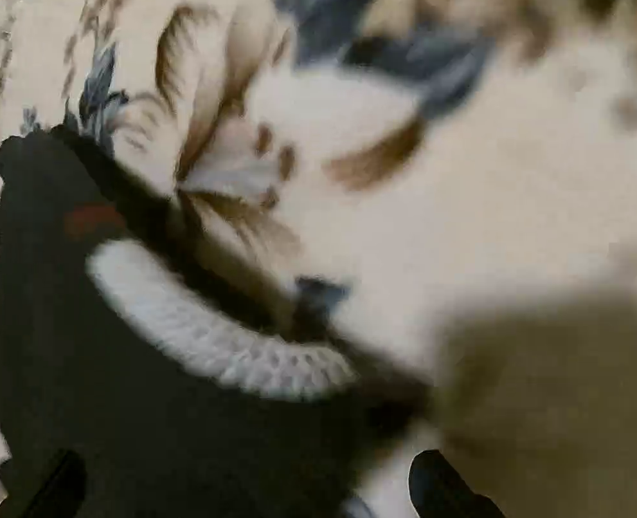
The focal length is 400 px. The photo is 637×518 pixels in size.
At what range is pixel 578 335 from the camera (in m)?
0.086

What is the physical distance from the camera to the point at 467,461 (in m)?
0.100

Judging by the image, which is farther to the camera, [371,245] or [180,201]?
[180,201]

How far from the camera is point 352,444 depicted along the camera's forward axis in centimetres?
11.2

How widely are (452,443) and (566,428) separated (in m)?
0.035

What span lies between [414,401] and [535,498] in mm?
50

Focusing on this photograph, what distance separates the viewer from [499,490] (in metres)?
0.094

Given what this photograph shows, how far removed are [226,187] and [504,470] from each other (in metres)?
0.136

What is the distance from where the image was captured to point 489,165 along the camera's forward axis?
0.099m

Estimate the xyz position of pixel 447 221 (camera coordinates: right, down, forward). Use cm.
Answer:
(3.6, -1.1, 10.6)

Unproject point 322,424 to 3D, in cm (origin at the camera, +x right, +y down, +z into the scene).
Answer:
(0.2, 4.9, 11.1)

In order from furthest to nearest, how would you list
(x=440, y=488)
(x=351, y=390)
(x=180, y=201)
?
(x=180, y=201) > (x=351, y=390) > (x=440, y=488)

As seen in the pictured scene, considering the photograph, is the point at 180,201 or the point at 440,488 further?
the point at 180,201

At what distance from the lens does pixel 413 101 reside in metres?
0.109

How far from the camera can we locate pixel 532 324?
0.093 m

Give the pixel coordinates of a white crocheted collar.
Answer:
(222, 334)

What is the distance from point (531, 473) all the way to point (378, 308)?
68 millimetres

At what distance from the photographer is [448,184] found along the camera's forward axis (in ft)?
0.345
